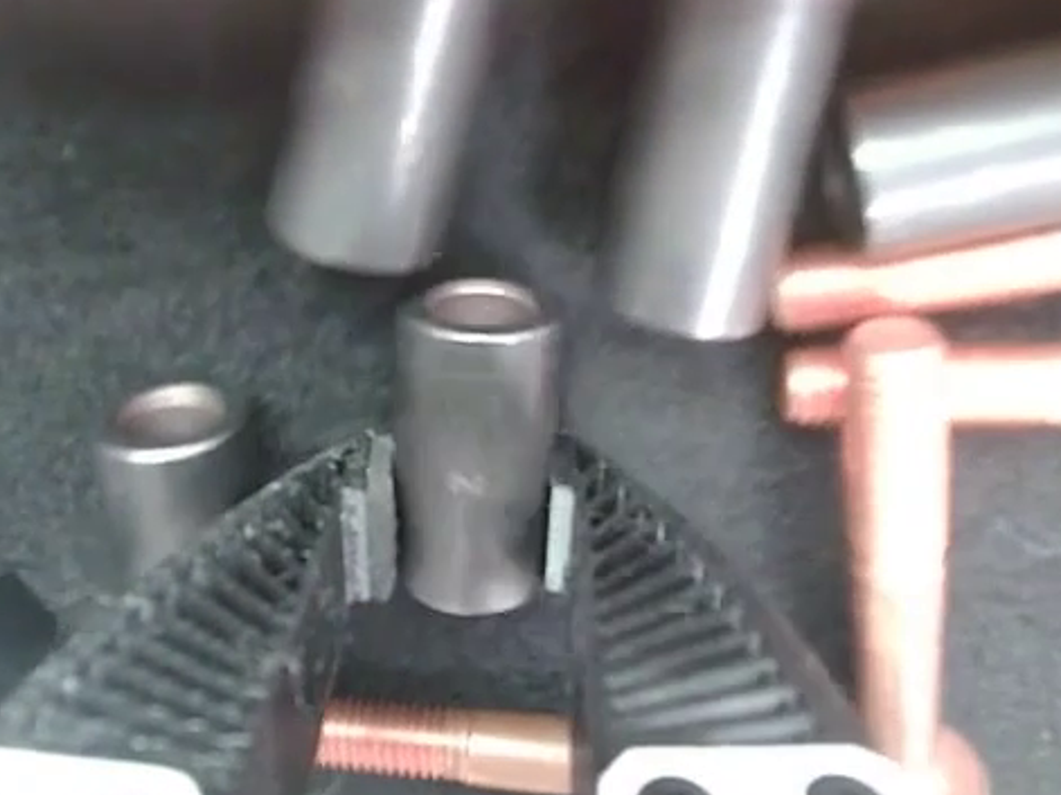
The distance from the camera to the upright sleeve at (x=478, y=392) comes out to 11.0 centimetres.
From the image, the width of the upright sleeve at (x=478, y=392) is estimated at 1.8 centimetres.
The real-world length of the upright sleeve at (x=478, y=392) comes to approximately 4.1 centimetres.
